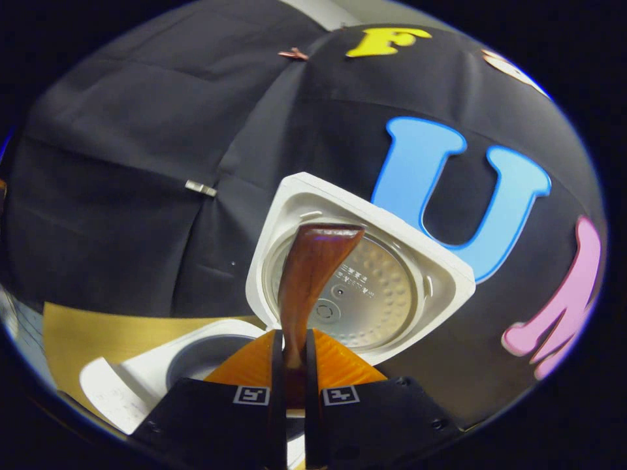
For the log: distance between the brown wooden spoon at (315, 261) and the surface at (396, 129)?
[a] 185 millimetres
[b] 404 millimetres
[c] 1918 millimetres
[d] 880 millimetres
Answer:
[b] 404 millimetres
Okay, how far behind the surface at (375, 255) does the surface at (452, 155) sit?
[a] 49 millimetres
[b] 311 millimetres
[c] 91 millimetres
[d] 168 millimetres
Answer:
[c] 91 millimetres
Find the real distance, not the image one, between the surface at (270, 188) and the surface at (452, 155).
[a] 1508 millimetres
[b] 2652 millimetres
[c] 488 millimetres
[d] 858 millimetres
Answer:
[c] 488 millimetres
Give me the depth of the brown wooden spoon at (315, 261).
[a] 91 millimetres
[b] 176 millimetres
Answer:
[a] 91 millimetres
